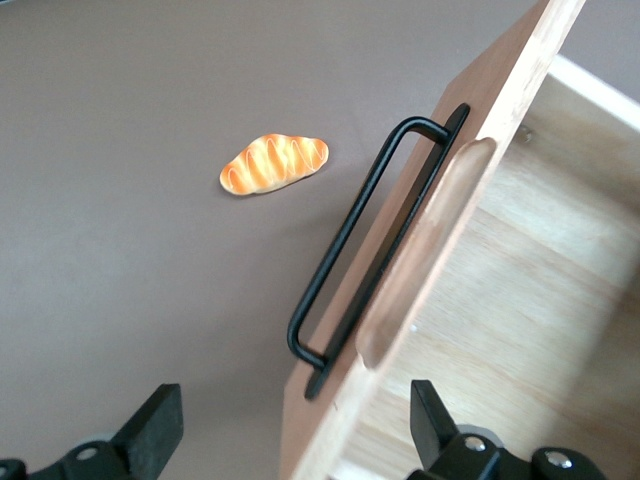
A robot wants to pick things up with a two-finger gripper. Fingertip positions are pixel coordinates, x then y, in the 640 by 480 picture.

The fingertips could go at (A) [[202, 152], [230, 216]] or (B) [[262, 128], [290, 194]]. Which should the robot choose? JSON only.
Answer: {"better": "B", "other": "slips"}

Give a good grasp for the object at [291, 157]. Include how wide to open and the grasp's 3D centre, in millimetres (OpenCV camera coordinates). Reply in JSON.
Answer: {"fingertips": [[262, 130], [287, 194]], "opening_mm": 84, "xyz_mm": [-59, -102, 476]}

